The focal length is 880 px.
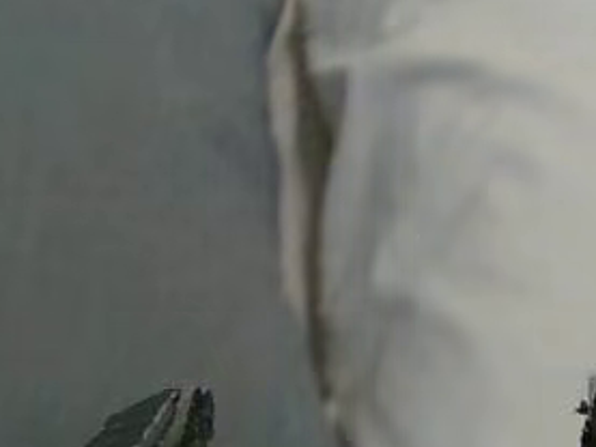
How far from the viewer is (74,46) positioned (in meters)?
0.456

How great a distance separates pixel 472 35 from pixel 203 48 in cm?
15.1

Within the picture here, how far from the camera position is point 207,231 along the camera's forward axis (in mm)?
402

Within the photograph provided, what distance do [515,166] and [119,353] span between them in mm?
179

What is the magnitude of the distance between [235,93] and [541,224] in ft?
0.633

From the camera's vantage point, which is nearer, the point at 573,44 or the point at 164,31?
the point at 573,44

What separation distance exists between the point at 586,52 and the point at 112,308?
0.226 meters

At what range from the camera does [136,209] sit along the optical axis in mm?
400

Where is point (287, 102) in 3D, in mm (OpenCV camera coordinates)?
(-7, -75, 558)

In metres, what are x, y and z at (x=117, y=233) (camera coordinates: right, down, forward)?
(-0.080, 0.005, 0.392)

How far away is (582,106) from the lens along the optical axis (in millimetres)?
364

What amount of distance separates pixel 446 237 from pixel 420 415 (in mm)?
74

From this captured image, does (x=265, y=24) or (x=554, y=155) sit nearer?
(x=554, y=155)

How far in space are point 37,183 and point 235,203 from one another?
3.58 inches

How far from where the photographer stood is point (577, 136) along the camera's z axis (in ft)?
1.171

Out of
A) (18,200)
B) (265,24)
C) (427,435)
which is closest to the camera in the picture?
(427,435)

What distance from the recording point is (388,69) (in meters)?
0.423

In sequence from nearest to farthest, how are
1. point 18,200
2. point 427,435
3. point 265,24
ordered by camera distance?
point 427,435
point 18,200
point 265,24

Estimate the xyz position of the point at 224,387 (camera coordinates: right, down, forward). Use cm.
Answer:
(-3.0, 6.9, 36.7)

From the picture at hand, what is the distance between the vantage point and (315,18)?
21.48 inches

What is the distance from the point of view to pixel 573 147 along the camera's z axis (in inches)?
13.96

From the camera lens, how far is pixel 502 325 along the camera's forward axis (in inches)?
12.90

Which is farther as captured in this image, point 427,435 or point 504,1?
point 504,1
